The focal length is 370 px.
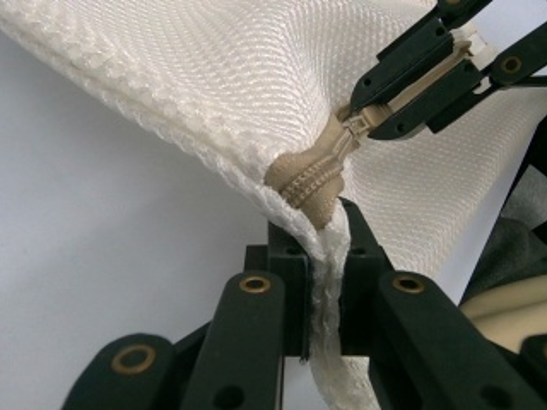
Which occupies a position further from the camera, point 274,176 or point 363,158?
point 363,158

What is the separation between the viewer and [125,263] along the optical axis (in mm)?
109

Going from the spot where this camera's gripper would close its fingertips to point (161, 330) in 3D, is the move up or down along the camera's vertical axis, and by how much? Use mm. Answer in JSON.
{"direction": "down", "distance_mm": 30}

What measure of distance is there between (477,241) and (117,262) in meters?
0.168

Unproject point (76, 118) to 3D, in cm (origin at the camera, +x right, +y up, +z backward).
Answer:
(-6.5, 2.9, -12.1)

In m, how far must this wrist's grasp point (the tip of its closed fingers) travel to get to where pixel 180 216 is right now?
0.042

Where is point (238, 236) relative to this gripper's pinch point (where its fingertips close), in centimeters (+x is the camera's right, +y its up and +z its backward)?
(-2.2, -0.5, -1.7)

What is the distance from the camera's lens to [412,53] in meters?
0.109

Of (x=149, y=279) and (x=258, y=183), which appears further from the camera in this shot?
(x=149, y=279)

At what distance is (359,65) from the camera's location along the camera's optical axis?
0.147m

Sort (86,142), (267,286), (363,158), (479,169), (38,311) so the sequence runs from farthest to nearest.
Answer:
1. (479,169)
2. (363,158)
3. (86,142)
4. (38,311)
5. (267,286)

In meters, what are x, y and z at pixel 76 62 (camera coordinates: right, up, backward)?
(-0.047, 0.034, -0.086)

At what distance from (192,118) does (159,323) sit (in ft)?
0.199

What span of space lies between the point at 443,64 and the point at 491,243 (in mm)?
201

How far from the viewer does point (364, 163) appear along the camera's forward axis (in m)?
0.145

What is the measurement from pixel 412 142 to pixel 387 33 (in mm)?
48

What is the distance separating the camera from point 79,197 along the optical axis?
0.366ft

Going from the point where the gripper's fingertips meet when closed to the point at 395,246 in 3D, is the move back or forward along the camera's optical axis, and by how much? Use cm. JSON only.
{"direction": "forward", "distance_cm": 2.4}

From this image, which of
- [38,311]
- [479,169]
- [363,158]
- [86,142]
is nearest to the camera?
[38,311]

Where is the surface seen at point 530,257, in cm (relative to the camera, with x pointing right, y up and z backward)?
(18.9, -3.8, -27.2)

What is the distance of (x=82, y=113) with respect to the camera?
123 mm

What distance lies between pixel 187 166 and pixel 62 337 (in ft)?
0.210

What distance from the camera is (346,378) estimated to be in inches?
3.21

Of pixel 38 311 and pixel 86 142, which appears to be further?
pixel 86 142

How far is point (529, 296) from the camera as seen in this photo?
24.4cm

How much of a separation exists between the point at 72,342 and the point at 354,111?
10.8 cm

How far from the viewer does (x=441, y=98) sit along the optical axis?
0.361ft
